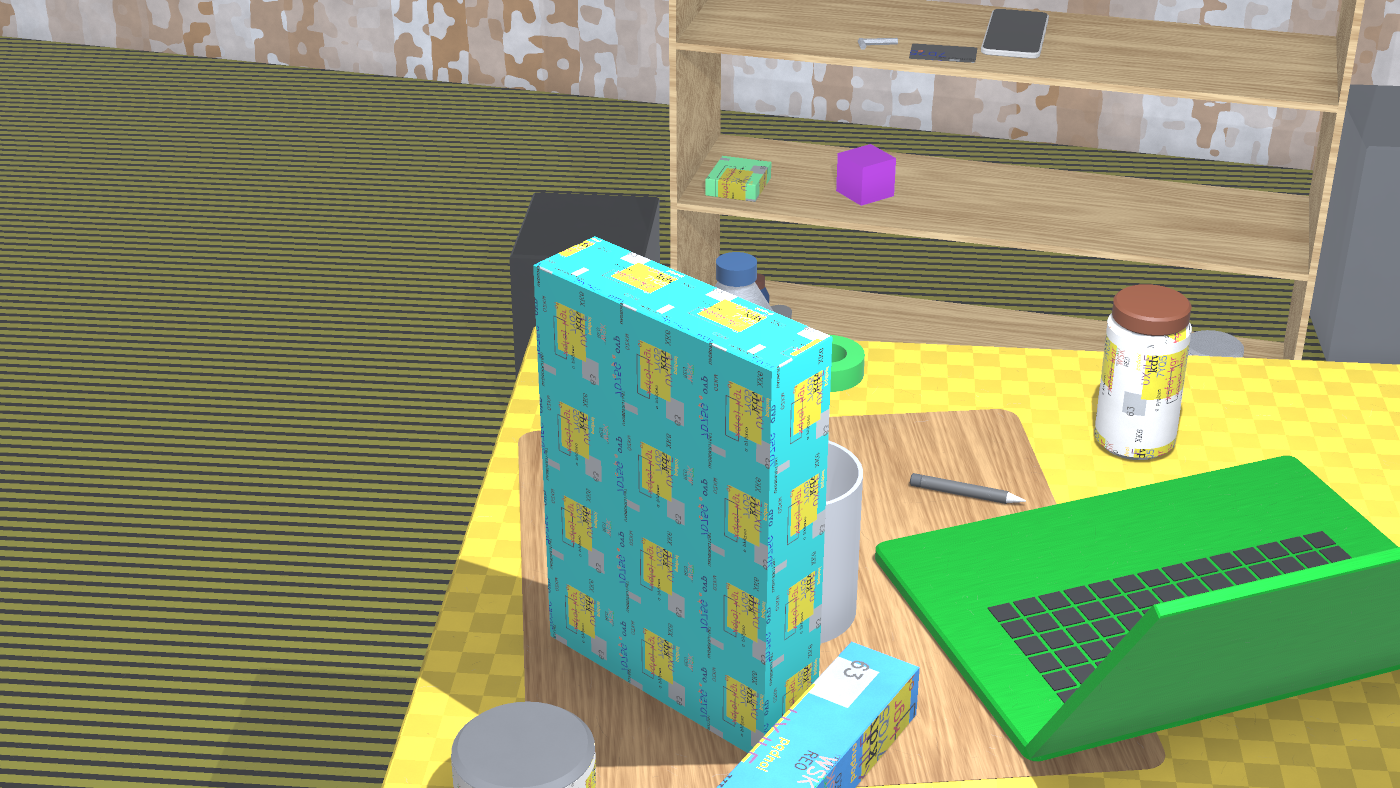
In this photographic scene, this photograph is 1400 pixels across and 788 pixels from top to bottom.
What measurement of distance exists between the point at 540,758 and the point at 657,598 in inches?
4.92

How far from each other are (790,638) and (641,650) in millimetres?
116

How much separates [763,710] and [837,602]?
135 millimetres

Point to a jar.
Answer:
[1143, 372]

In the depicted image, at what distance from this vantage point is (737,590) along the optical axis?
1182 millimetres

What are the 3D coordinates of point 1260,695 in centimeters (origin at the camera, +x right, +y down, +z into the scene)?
(35.0, 18.8, 126.1)

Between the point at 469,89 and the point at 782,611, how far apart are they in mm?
3356

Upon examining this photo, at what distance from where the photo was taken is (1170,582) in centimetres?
137.0

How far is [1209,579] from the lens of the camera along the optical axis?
1.372m

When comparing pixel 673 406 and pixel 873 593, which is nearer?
pixel 673 406

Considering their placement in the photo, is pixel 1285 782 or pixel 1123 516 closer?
pixel 1285 782

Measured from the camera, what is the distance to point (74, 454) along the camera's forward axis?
122.94 inches

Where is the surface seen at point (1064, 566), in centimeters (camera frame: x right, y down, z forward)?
(25.1, 11.9, 138.6)

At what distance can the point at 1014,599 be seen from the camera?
135.4cm

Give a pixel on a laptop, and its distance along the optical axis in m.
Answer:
(1136, 554), 1.399 m

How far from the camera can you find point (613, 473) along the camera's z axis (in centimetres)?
122.1

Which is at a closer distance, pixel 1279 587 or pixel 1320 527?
pixel 1279 587

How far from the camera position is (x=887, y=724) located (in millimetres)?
1227

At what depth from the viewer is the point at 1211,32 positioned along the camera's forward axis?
2705mm
